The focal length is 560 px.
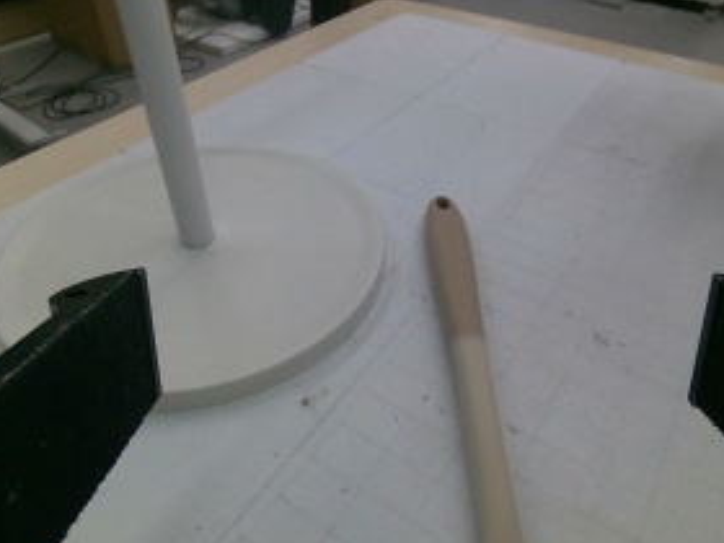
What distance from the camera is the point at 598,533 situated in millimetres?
205

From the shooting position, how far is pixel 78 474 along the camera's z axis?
70 millimetres

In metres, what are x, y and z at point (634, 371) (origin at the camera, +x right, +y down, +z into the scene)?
(0.127, 0.046, 0.260)

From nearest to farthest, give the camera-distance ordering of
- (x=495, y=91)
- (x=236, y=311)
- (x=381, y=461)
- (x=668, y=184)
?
(x=381, y=461) < (x=236, y=311) < (x=668, y=184) < (x=495, y=91)

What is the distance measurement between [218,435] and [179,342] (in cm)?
4.8

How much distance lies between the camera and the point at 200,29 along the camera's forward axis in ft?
7.551

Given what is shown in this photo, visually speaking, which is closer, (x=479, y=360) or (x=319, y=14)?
(x=479, y=360)

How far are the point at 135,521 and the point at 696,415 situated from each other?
234 mm

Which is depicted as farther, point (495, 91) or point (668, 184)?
point (495, 91)

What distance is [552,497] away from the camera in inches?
8.47

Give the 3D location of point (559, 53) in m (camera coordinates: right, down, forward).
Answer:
(0.202, -0.223, 0.564)

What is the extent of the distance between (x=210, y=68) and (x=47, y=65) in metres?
0.626

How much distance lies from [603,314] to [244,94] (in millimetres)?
339

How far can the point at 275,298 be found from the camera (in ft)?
0.914

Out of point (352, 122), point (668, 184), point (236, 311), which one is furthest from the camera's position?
point (352, 122)

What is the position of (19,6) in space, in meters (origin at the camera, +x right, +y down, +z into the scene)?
(-1.387, -1.074, 2.247)

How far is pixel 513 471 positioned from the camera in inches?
8.78

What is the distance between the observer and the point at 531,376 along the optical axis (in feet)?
0.847

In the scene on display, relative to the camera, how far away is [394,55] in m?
0.548

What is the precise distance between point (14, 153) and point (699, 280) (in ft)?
5.902

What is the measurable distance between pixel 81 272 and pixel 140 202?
0.063 meters

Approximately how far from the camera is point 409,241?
0.330m

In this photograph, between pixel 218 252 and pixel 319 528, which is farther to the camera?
pixel 218 252
